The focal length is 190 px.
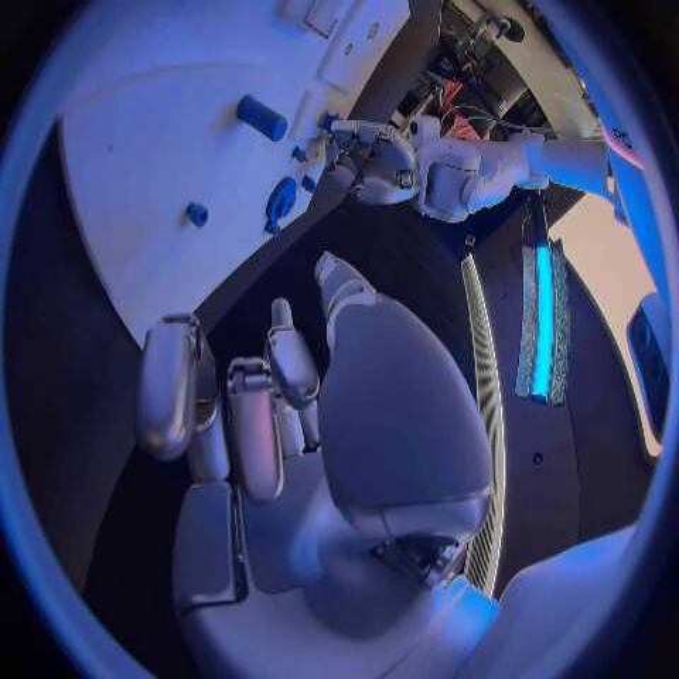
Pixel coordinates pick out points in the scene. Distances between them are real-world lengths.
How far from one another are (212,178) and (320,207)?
1.539 feet

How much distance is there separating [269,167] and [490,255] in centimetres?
266.3

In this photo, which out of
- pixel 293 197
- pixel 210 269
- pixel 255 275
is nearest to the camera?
pixel 210 269

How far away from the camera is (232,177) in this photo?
0.450 ft

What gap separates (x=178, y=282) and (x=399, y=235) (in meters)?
1.770

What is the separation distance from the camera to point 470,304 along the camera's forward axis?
5.847 feet

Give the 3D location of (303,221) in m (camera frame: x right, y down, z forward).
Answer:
(-0.082, -0.251, 0.467)

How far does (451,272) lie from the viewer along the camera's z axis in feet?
6.303

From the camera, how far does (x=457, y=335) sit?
1.447 metres

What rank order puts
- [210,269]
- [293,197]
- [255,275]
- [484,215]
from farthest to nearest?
[484,215] → [255,275] → [293,197] → [210,269]

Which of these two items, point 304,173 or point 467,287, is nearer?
point 304,173

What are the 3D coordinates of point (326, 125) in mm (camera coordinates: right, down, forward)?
(-11, -237, 201)

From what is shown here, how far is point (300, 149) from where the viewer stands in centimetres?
21.1

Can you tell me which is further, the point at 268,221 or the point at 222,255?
the point at 268,221

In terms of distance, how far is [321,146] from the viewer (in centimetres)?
26.1

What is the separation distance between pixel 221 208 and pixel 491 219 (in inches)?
118.86

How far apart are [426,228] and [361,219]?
1.164 metres

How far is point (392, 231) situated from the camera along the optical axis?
154.9cm

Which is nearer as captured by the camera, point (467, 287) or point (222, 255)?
point (222, 255)

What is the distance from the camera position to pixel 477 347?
4.814 ft

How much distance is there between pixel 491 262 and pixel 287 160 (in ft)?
8.287

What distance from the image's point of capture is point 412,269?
145.8cm

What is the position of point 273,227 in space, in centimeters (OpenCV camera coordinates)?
(-9.6, -14.3, 27.5)
